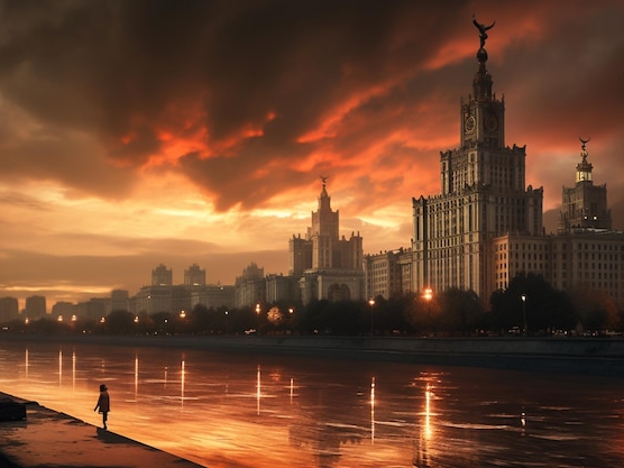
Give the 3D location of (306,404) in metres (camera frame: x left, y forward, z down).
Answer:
(0.28, 48.28, 9.46)

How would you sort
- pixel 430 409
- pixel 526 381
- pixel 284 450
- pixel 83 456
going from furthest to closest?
pixel 526 381 > pixel 430 409 > pixel 284 450 > pixel 83 456

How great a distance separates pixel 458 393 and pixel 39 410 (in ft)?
86.5

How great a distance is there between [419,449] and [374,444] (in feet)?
6.37

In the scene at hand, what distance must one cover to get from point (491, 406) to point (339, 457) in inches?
722

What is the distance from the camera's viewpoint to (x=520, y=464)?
2833 cm

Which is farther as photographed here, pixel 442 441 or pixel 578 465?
pixel 442 441

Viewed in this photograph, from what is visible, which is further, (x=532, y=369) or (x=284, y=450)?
(x=532, y=369)

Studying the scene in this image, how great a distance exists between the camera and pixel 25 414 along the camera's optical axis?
35646 millimetres

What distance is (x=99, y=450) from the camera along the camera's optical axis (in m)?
27.9

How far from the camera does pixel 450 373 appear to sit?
7477 cm

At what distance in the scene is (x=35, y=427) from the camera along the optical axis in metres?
33.3

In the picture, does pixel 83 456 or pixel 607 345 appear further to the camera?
pixel 607 345

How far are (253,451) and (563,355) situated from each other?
48.1m

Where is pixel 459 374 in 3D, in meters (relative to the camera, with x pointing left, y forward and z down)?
(-12.34, 72.96, 11.74)

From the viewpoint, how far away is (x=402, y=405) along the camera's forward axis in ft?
155

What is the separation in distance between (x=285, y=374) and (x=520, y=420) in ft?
126

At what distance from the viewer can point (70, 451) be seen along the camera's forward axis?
90.9 feet

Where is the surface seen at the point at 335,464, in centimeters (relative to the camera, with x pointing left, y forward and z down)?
(-75, 2859, 755)

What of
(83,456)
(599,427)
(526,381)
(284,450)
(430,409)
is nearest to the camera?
(83,456)

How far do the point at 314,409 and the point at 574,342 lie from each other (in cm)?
3577

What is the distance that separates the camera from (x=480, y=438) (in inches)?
1349

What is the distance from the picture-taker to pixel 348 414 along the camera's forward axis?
43.1 metres
